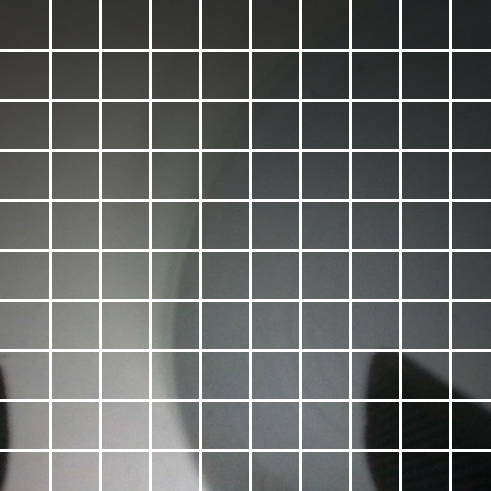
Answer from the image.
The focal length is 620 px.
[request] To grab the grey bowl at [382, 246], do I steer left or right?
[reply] right
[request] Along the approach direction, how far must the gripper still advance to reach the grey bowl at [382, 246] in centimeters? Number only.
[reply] 7.2
